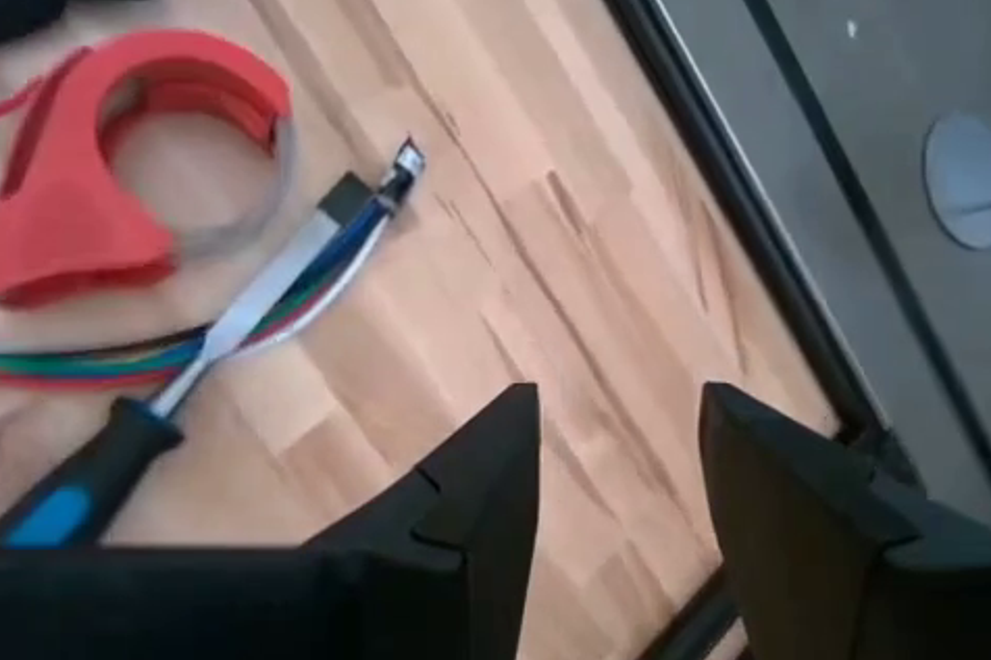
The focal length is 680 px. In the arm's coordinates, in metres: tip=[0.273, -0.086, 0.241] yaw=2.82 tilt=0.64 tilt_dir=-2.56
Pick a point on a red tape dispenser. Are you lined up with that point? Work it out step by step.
Red tape dispenser: at (67, 238)
Going straight down, the gripper lands at: (367, 396)
Gap right in the image ≈ -0.119 m
Gap up in the image ≈ 0.057 m
Image right, in the arm's axes = (cos(yaw), sin(yaw)) = (cos(2.82), sin(2.82)) = (-0.949, 0.316)
Image up, in the arm's axes = (-sin(yaw), cos(yaw)) = (-0.316, -0.949)
Move = gap right × image right + gap up × image up = -0.119 × (-0.949, 0.316) + 0.057 × (-0.316, -0.949) = (0.095, -0.092) m
New position = tip + move = (0.273, -0.086) + (0.095, -0.092) = (0.368, -0.178) m
Distance to move = √(0.095² + (-0.092)²) = 0.132 m
Lined up (within 0.02 m)? 0.132 ≥ 0.02, so no
